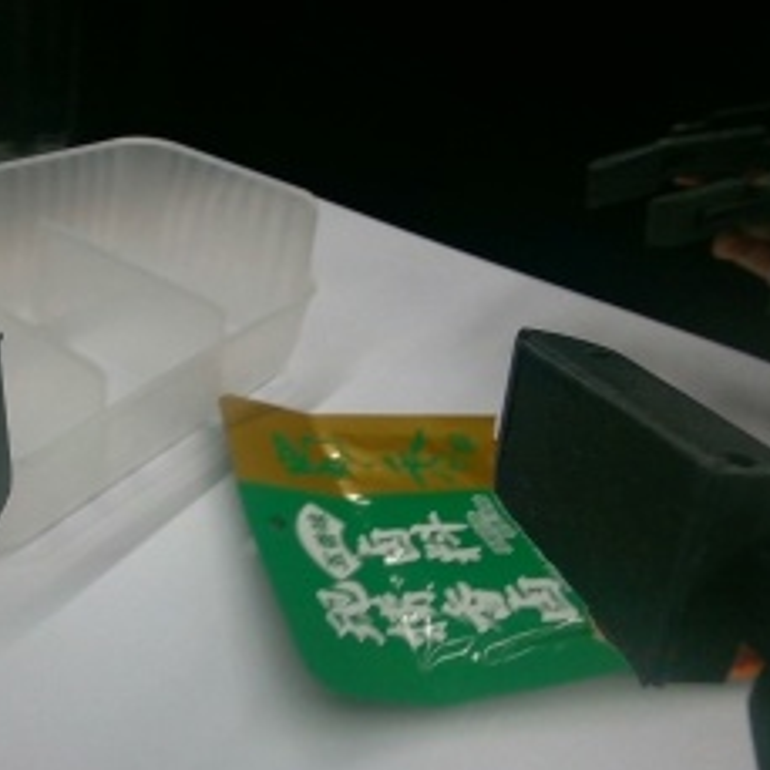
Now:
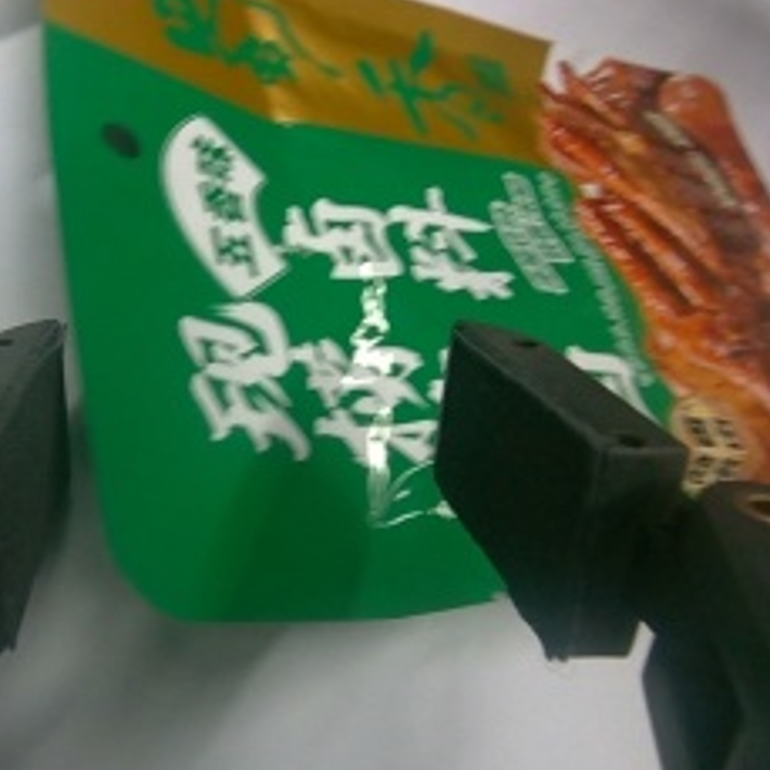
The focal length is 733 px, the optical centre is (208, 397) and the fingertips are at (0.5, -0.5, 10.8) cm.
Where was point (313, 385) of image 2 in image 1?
[383, 613]
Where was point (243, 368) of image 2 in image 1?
[349, 608]
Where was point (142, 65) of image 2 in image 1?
[279, 487]
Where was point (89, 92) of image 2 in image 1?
[260, 504]
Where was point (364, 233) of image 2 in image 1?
[398, 541]
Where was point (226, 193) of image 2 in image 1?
[327, 535]
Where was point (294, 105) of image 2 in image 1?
[353, 487]
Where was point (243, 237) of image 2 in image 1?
[339, 553]
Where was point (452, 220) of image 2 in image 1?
[445, 526]
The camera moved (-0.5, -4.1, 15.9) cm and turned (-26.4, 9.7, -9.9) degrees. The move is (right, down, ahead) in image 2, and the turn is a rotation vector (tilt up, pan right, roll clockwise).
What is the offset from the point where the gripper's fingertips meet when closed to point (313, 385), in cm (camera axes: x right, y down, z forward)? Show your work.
Match in image 1: (383, 613)
Lens distortion: small
Corrected for the turn = (383, 613) rotated by (26.4, -9.7, 9.9) degrees = (242, 283)
Parallax in y = 283 − 385 = -102 px
Pixels from centre = 283 − 397 = -114 px
Depth = (focal length × move down − pixels from centre × move ahead) / parallax = (733 × (-4.1) − (-114) × 15.9) / (-102) = (-3005.3 − (-1812.6)) / (-102) = -1192.7 / (-102) = 11.7 cm
Right of the camera = (x − centre x) × depth / focal length = (313 − 208) × 11.7 / 733 = 1.7 cm
Down from the camera = (y − centre y) × depth / focal length = (385 − 397) × 11.7 / 733 = -0.2 cm
Offset = (right, down, depth) − fingertips = (1.7, -0.2, 11.7) − (0.5, -0.5, 10.8) = (1.2, 0.3, 0.9) cm
Between the fingers? maybe
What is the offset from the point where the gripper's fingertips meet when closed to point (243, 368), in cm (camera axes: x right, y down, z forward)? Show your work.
Match in image 1: (349, 608)
Lens distortion: small
Corrected for the turn = (349, 608) rotated by (26.4, -9.7, 9.9) degrees = (212, 273)
Parallax in y = 273 − 368 = -95 px
Pixels from centre = 273 − 397 = -124 px
Depth = (focal length × move down − pixels from centre × move ahead) / parallax = (733 × (-4.1) − (-124) × 15.9) / (-95) = (-3005.3 − (-1971.6)) / (-95) = -1033.7 / (-95) = 10.9 cm
Right of the camera = (x − centre x) × depth / focal length = (243 − 208) × 10.9 / 733 = 0.5 cm
Down from the camera = (y − centre y) × depth / focal length = (368 − 397) × 10.9 / 733 = -0.4 cm
Offset = (right, down, depth) − fingertips = (0.5, -0.4, 10.9) − (0.5, -0.5, 10.8) = (0.0, 0.1, 0.1) cm
Between the fingers? yes
